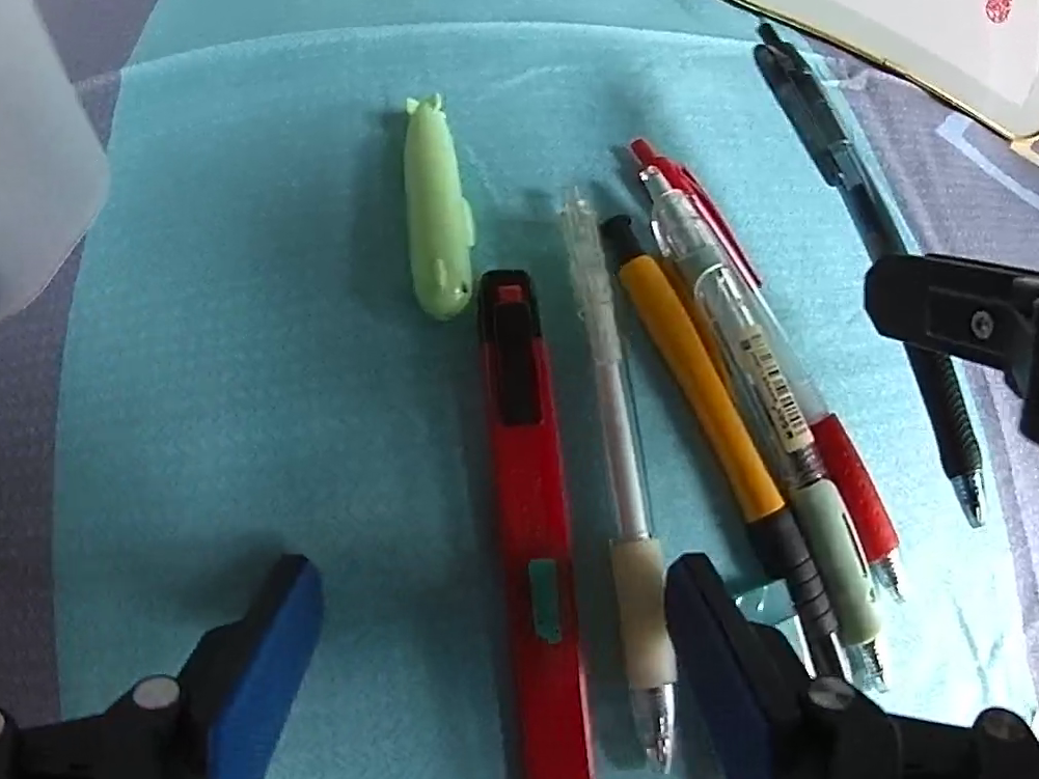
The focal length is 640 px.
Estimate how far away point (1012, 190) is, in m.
0.200
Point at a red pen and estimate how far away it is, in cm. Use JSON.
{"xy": [859, 476], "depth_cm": 13.4}
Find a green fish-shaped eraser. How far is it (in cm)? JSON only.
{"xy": [438, 206], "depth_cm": 14.3}
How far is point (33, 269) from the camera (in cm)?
13.0
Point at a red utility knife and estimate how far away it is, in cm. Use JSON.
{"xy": [534, 516], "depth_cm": 12.5}
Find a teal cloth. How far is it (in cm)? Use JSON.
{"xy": [311, 72], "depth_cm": 16.9}
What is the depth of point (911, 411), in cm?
15.3
